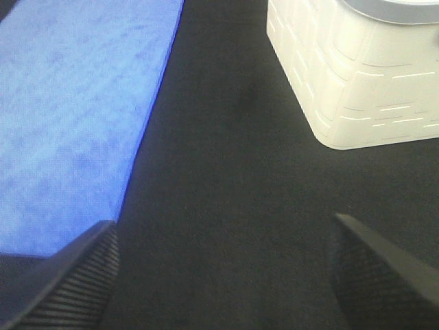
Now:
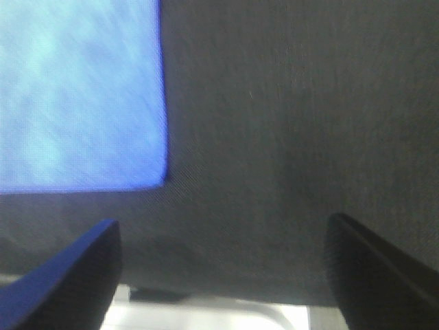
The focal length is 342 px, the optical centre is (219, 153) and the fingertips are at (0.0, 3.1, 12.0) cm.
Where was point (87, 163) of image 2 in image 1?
[42, 235]
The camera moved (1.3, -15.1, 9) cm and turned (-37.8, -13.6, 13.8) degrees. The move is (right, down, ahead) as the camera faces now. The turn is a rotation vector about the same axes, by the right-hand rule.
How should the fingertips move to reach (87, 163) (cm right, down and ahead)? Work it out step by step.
Same point in image 1: (42, 235)
Lens distortion: small
Corrected for the turn = (42, 235) rotated by (37.8, 13.6, -13.8) degrees = (129, 33)
Disparity in y = 33 - 163 = -130 px
Pixels from centre = 33 - 153 = -120 px
Depth = (focal length · move down - pixels from centre · move ahead) / disparity = (342 · (-15.1) - (-120) · 9) / (-130) = (-5164.2 - (-1080)) / (-130) = -4084.2 / (-130) = 31.4 cm
Right of the camera = (x - centre x) · depth / focal length = (87 - 219) · 31.4 / 342 = -12.1 cm
Down from the camera = (y - centre y) · depth / focal length = (163 - 153) · 31.4 / 342 = 0.9 cm
Offset = (right, down, depth) - fingertips = (-12.1, 0.9, 31.4) - (0.0, 3.1, 12.0) = (-12.1, -2.2, 19.4) cm
Would closing now pinch that exact spot? no
